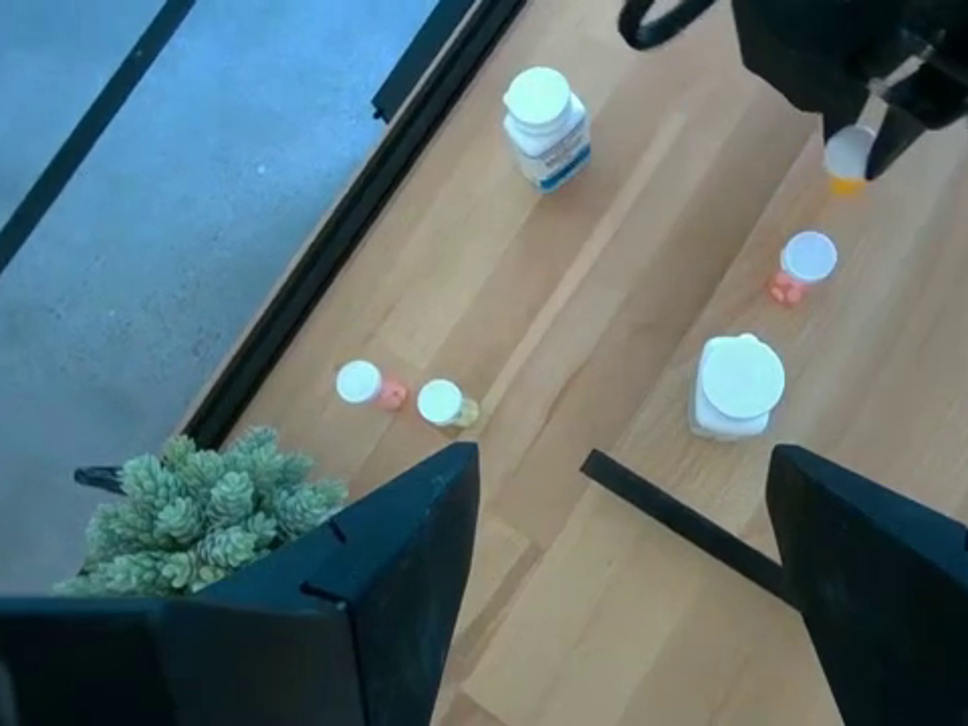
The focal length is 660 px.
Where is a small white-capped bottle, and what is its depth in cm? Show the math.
Position in the image: (547, 122)
Edge pixels: (511, 141), (586, 111)
Span in the image = sqrt((586 - 511)^2 + (141 - 111)^2) = 81 px
Real span ≈ 5.3 cm
Distance = focal length * real span / span in the image = 660 * 5.3 / 81 = 43.2 cm
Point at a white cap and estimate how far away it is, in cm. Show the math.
Position in the image: (745, 376)
Edge pixels: (700, 376), (783, 376)
Span in the image = 783 - 700 = 83 px
Real span ≈ 3.9 cm
Distance = focal length * real span / span in the image = 660 * 3.9 / 83 = 31.0 cm
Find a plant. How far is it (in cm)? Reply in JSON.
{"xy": [216, 505], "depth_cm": 33.5}
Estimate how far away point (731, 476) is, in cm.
38.7
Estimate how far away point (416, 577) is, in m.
0.077
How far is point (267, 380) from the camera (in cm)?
48.2
